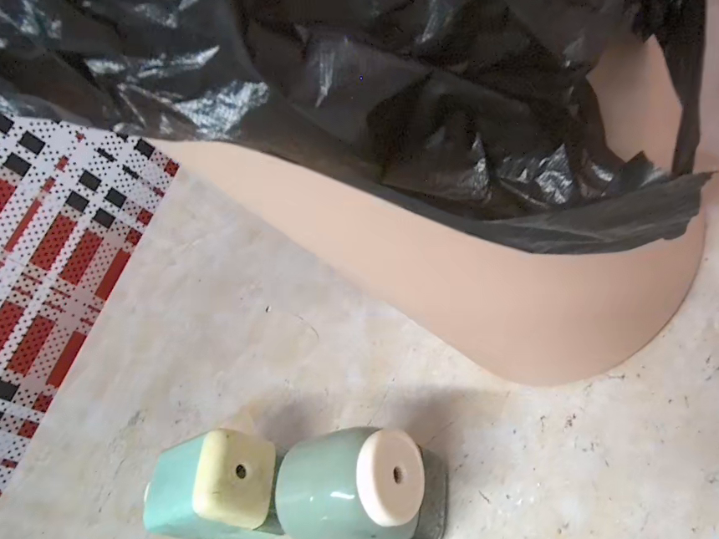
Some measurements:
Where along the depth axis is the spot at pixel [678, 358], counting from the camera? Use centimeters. 29.0
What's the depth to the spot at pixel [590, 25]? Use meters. 0.145
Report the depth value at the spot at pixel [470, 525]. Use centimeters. 32.9
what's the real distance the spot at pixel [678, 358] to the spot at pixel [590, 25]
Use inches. 8.6
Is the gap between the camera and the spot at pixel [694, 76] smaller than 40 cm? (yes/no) yes
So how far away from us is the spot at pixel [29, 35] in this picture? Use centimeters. 16.5
